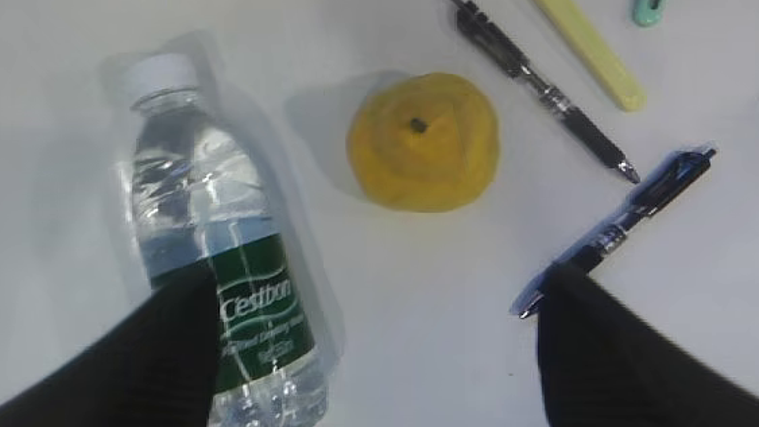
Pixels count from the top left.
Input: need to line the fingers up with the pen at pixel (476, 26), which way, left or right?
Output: Right.
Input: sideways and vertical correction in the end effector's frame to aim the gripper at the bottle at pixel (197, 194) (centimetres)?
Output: 7.6 centimetres left, 5.1 centimetres down.
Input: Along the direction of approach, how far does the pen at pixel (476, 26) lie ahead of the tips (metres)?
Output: ~0.258 metres.
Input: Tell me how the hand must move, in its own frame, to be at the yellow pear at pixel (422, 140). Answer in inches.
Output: 0.8 inches right, 0.9 inches down, 5.8 inches forward.
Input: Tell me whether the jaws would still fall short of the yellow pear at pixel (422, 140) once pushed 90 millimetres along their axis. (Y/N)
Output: Y.
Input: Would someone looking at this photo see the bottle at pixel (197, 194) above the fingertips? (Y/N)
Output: Y.
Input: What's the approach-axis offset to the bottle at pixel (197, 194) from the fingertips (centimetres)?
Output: ~15.4 centimetres.
